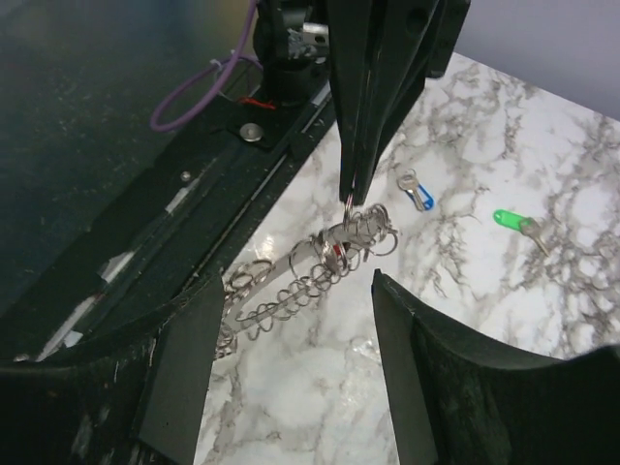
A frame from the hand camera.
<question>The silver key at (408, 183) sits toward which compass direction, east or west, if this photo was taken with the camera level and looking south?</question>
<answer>West</answer>
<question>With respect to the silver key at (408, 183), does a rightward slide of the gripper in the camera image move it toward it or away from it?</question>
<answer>Toward it</answer>
